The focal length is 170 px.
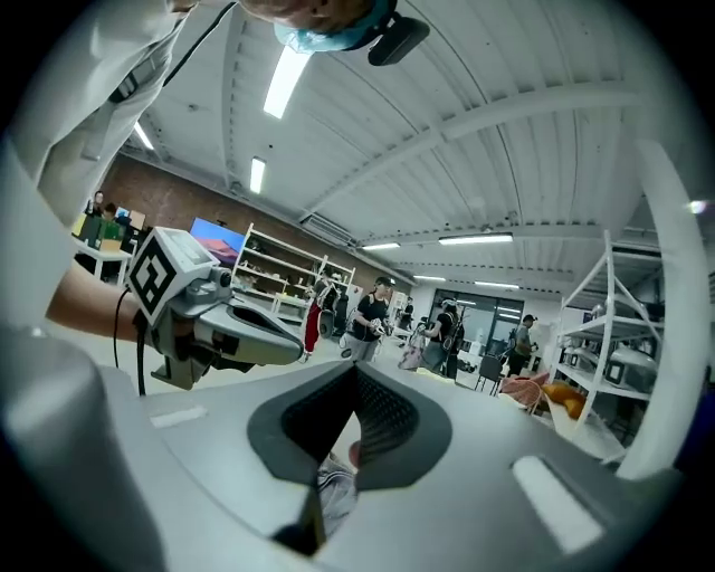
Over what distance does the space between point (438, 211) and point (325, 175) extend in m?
2.164

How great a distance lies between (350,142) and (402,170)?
0.812 metres

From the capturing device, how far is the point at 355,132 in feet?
5.567

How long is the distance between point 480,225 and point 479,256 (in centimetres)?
123.3

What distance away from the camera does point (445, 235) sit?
10.196 ft

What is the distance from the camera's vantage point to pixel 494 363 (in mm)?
2420

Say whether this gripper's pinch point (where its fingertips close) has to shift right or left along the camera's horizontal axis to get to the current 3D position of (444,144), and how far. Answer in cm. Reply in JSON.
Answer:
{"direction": "right", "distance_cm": 93.0}

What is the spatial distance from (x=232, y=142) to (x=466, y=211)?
439.2cm

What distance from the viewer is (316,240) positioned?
439.4 centimetres

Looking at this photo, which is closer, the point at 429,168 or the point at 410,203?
the point at 429,168

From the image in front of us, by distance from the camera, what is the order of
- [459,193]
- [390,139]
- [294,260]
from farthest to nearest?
[294,260] > [459,193] > [390,139]

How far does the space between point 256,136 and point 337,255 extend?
3318mm

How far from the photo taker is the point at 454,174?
1776 mm

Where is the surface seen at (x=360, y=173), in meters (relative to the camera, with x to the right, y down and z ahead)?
(0.024, -1.613, 2.318)

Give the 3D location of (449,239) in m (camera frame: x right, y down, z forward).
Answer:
(1.539, -0.685, 2.622)

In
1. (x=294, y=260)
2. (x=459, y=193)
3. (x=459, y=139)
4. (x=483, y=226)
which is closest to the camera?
(x=459, y=139)

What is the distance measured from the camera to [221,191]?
2.964 meters

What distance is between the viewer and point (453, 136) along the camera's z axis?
111.8 cm

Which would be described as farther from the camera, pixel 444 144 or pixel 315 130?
pixel 315 130

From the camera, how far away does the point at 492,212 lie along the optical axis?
205.0 cm

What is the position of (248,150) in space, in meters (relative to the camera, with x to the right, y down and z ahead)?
(-2.145, -2.533, 2.459)

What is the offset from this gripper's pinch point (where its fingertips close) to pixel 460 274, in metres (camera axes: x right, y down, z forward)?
(2.871, -0.217, 4.218)

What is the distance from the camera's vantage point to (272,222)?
12.284 feet

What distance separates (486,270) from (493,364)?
8.264 ft

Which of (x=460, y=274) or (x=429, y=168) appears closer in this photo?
(x=429, y=168)

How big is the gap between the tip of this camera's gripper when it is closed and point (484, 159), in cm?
227.8
